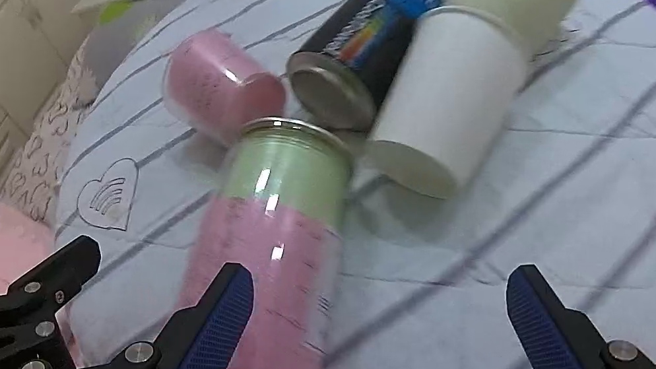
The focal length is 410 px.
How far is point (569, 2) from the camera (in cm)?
25.6
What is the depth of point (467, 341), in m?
0.17
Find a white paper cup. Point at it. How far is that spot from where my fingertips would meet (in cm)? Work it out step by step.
Where the fingertips would meet: pixel (381, 277), depth: about 12.9 cm
White paper cup: pixel (442, 116), depth: about 19.3 cm
Ahead = object depth - fingertip depth = 19.3 - 12.9 = 6.4 cm
Right of the fingertips: about 3.0 cm
Down from the fingertips: about -6.0 cm
Total distance = sqrt(ahead^2 + right^2 + down^2) = sqrt(6.4^2 + 3.0^2 + (-6.0)^2) = 9.3 cm
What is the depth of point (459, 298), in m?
0.19
